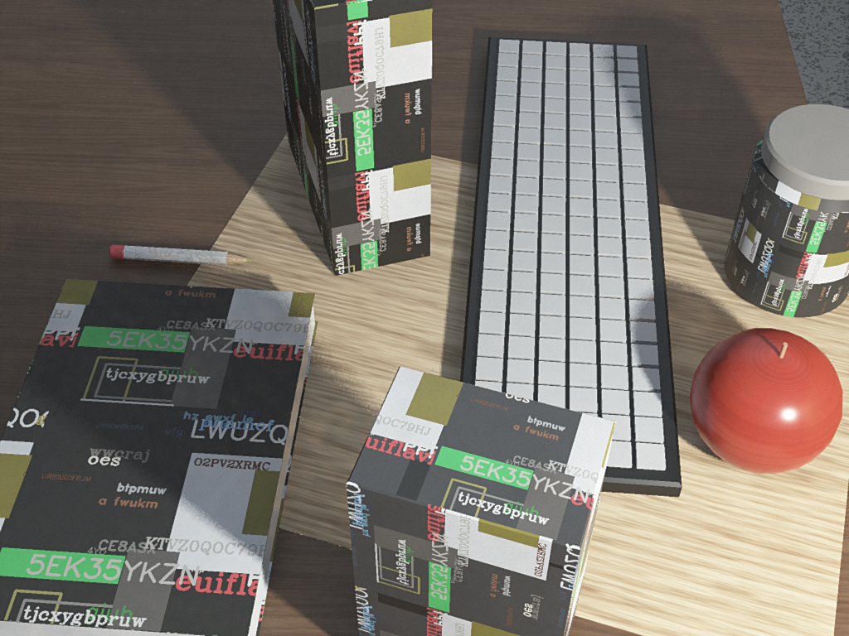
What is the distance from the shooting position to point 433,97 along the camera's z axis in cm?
90.7

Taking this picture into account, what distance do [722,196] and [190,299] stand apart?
1.273 feet

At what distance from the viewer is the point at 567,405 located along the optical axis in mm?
680

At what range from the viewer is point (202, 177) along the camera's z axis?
2.760 ft

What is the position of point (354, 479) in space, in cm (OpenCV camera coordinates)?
(-2.9, 6.6, 46.8)

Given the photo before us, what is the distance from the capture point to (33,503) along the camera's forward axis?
2.022 feet

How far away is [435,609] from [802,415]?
0.232 meters

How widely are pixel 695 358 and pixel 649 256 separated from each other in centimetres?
8.0

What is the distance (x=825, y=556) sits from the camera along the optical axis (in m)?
0.627

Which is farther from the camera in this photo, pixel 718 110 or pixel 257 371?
pixel 718 110

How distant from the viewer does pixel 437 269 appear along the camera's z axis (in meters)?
0.776

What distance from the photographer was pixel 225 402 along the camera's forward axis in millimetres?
663

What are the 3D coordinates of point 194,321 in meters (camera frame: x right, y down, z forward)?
(-0.143, 0.002, 0.706)

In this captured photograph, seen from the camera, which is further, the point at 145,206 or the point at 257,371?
the point at 145,206

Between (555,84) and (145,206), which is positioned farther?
(555,84)

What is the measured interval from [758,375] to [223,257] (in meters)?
0.360

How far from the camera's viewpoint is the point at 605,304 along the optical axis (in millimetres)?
732
